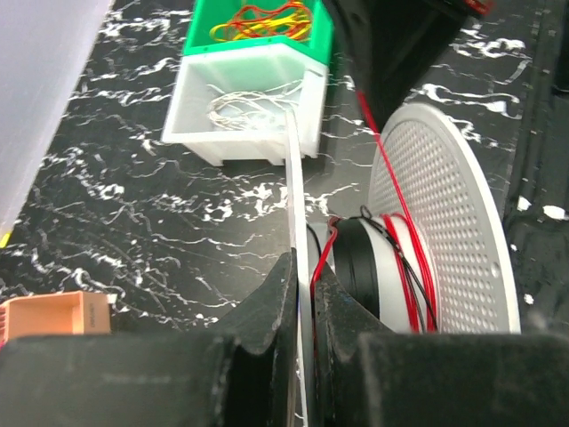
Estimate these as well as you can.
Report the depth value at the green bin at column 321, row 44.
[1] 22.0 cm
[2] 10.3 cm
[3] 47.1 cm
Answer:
3
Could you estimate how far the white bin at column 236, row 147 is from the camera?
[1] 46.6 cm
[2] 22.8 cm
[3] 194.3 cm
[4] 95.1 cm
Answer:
1
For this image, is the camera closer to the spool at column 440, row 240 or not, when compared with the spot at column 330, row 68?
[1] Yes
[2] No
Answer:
1
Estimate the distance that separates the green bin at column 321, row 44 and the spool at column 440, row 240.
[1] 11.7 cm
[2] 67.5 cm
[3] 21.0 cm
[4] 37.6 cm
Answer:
4
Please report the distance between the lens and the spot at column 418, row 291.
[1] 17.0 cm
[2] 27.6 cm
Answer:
1
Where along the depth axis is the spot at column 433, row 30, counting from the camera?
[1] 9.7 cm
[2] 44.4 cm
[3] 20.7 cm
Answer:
3
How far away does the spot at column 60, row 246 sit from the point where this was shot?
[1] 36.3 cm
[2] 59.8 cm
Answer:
2
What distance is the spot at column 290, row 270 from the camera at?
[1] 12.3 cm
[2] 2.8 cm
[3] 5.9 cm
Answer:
1
